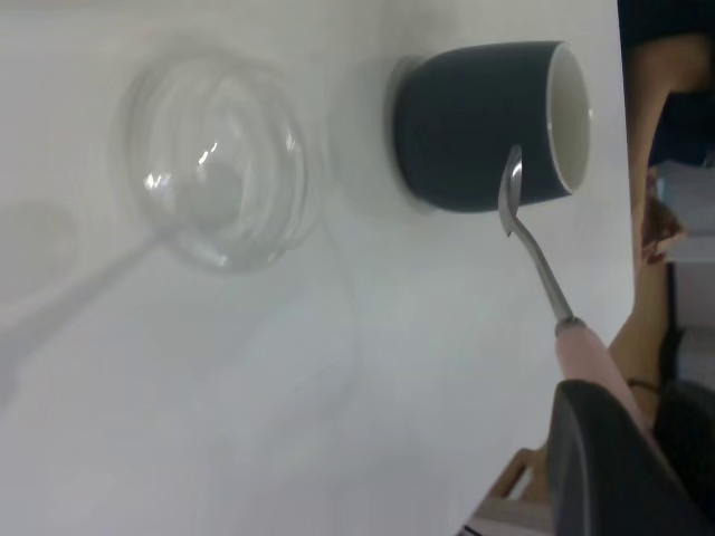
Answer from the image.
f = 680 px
estimated depth of pixel (141, 204):
24.6 centimetres
pixel (329, 393) z-depth:
34.1 centimetres
which farther pixel (96, 200) vs pixel (431, 201):
pixel (431, 201)
depth to pixel (255, 457):
29.7 centimetres
